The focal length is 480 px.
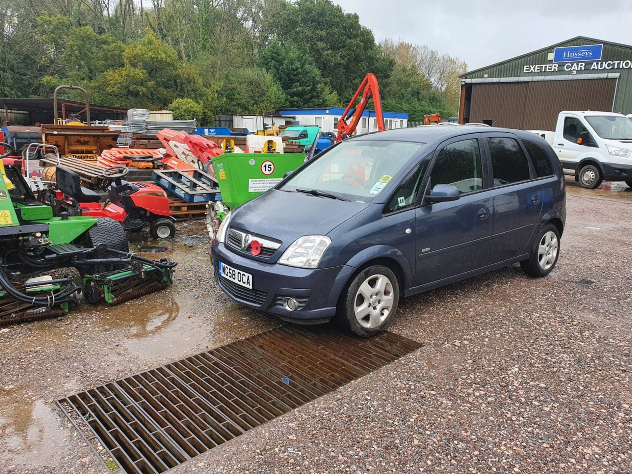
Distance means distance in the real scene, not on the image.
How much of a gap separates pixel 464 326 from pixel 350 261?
136cm

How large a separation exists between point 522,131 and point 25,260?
5388mm

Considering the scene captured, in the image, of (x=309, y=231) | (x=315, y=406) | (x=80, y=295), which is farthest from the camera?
(x=80, y=295)

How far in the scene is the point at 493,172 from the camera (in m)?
5.02

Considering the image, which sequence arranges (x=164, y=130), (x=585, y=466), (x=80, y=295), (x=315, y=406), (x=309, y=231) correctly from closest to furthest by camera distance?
1. (x=585, y=466)
2. (x=315, y=406)
3. (x=309, y=231)
4. (x=80, y=295)
5. (x=164, y=130)

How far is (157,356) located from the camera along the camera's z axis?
3918 mm

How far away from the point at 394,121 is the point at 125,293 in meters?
42.5

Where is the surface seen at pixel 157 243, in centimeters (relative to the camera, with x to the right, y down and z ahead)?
(-248, 10, 759)

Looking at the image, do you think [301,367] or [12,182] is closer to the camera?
[301,367]

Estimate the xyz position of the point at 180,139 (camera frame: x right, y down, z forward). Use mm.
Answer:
(-3192, -2300, 11422)

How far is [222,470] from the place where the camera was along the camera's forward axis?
8.59 ft

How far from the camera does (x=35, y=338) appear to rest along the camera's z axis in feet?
13.6

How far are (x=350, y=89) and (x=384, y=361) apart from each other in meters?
49.4

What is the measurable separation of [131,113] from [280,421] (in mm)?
18475

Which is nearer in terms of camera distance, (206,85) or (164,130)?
(164,130)

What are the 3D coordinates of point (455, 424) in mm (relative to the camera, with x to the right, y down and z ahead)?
(863, 1163, 3002)

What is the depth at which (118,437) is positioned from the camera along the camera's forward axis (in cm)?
293

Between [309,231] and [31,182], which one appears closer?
[309,231]

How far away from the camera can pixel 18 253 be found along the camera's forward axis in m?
4.66

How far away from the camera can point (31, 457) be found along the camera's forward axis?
2.70 meters

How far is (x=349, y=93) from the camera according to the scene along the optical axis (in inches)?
1971

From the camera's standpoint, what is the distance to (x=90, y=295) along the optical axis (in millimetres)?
4797

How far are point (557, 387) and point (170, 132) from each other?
421 inches
